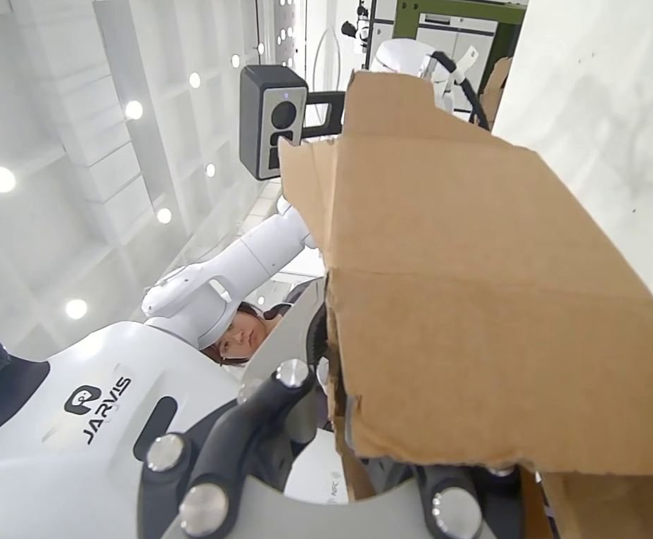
Is pixel x=1, y=56 further away from the camera than pixel x=203, y=16?
(A) Yes
(B) No
Answer: B
What's the depth to pixel x=518, y=129?
(A) 44 cm
(B) 27 cm
Answer: A
Can you tell how far pixel x=30, y=188 is from the camera?
(A) 180 cm
(B) 377 cm
Answer: B
In terms of distance to the camera, which is greater: pixel x=111, y=228 or pixel x=190, y=444?
(A) pixel x=111, y=228
(B) pixel x=190, y=444
Answer: A
the depth at pixel x=104, y=278?
(A) 468 cm
(B) 960 cm
(C) 111 cm
(D) 228 cm
Answer: A
I'm wondering how far pixel x=203, y=16 is from pixel x=518, y=129.
(A) 670 cm
(B) 157 cm
(C) 324 cm
Answer: A
